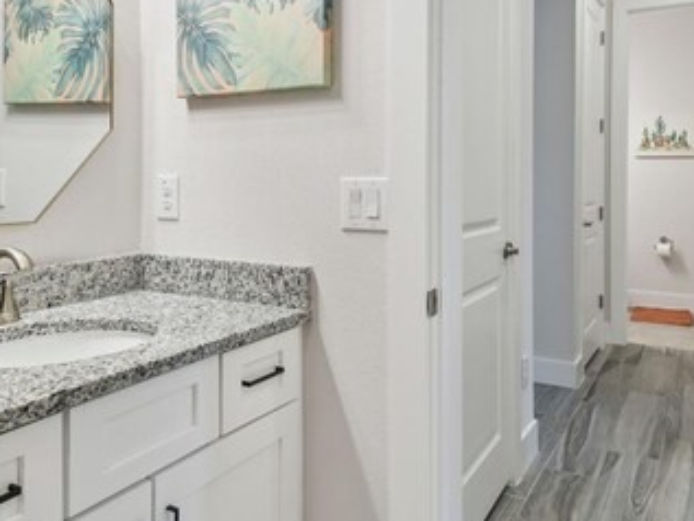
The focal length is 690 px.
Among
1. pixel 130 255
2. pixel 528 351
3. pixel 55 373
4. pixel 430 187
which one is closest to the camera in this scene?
pixel 55 373

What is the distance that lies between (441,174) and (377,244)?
0.20 meters

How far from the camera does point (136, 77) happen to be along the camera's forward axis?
69.6 inches

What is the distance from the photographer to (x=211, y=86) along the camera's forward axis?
1629mm

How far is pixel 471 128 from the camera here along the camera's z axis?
83.7 inches

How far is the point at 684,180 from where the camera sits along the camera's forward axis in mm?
5904

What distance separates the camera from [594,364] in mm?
4375

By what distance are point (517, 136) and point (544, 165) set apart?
1.26m

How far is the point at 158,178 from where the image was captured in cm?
179

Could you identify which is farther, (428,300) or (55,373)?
(428,300)

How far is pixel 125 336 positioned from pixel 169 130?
57 cm

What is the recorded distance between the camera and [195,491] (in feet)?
4.17

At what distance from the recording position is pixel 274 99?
1.60m

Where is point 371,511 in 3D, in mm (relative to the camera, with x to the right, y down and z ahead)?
(45, 531, 1573)

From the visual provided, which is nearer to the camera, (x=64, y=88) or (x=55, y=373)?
(x=55, y=373)

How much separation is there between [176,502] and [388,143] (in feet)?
2.62

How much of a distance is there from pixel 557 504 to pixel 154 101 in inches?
75.9

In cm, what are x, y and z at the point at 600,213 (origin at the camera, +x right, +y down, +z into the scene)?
(161, -32, 457)

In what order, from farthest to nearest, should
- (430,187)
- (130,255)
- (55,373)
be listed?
(130,255)
(430,187)
(55,373)

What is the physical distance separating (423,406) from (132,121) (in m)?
1.02

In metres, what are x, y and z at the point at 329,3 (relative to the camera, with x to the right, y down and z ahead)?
(-0.04, -0.57, 1.47)

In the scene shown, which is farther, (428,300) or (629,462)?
(629,462)

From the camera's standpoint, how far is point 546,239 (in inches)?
153
